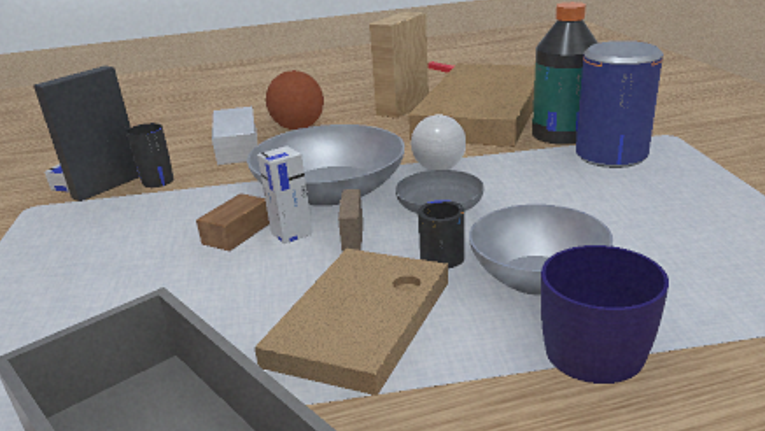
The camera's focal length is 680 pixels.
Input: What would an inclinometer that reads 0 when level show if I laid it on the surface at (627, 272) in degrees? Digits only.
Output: 88
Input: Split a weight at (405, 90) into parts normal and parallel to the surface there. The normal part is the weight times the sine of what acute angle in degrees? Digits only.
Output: 0
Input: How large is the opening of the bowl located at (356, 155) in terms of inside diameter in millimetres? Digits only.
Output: 149
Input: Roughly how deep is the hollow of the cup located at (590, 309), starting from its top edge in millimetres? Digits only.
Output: 56
